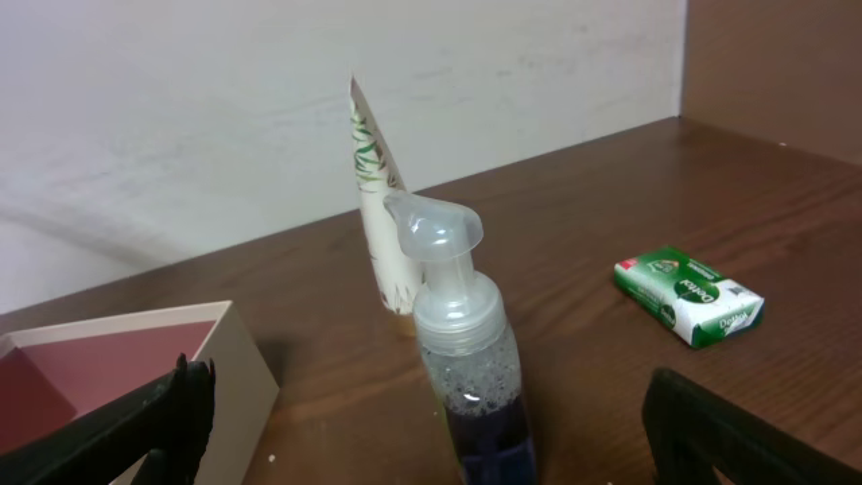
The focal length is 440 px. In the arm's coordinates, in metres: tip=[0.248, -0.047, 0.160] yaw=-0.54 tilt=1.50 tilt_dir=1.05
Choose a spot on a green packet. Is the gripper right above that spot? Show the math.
Green packet: at (698, 302)
Where the gripper would land: below the image
Offset right in the image ≈ 0.153 m
Offset up in the image ≈ 0.178 m
Image right, in the arm's axes = (cos(yaw), sin(yaw)) = (cos(-0.54), sin(-0.54)) = (0.858, -0.514)
Image up, in the arm's axes = (-sin(yaw), cos(yaw)) = (0.514, 0.858)
Move = offset right · image right + offset up · image up = 0.153 · (0.858, -0.514) + 0.178 · (0.514, 0.858) = (0.223, 0.074) m
Target = tip + move = (0.248, -0.047) + (0.223, 0.074) = (0.471, 0.027) m
Distance to move = √(0.223² + 0.074²) = 0.235 m
Lined up (within 0.02 m)? 0.235 ≥ 0.02, so no
